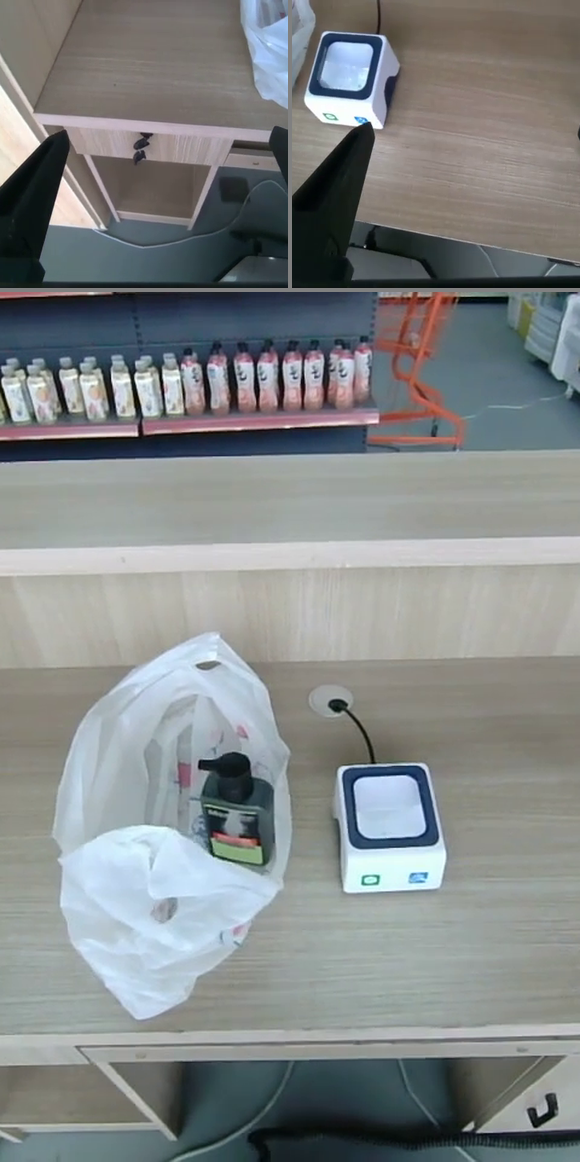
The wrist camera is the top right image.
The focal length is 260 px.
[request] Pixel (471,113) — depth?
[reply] 0.367 metres
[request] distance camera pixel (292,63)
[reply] 0.405 metres
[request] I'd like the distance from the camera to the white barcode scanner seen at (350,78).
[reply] 0.342 metres
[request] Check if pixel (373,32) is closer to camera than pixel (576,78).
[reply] Nope
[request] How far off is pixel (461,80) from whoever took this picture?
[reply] 0.389 metres
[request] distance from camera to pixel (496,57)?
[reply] 0.399 metres
